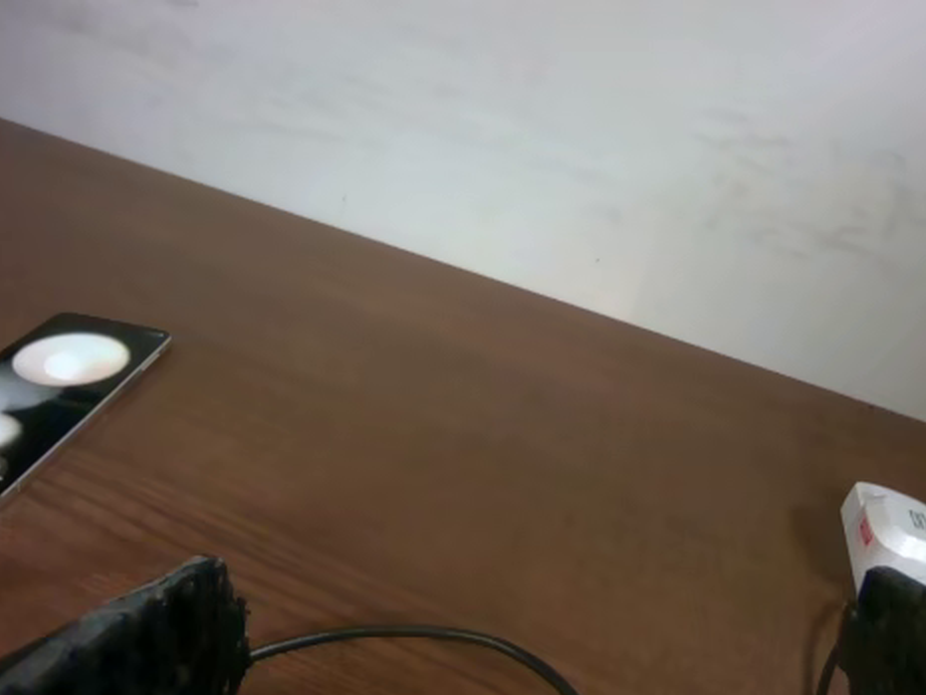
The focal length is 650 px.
What direction, left or right, puts the gripper in line with the phone? -> left
Along the approach direction, how far must the gripper still advance to reach the phone? Write numbers in words. -> twenty-one centimetres
